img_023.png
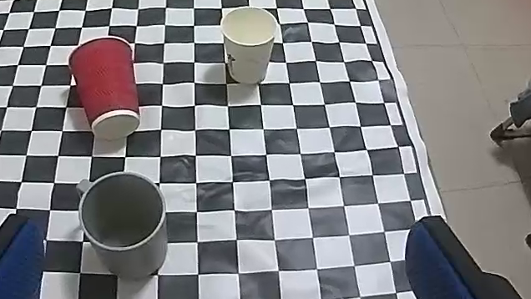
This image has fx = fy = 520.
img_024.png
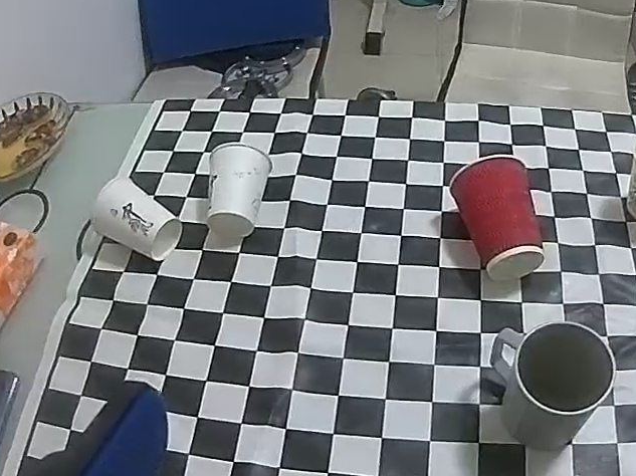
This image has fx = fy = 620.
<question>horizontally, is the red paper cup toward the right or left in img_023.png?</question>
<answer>left</answer>
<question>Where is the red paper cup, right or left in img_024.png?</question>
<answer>right</answer>
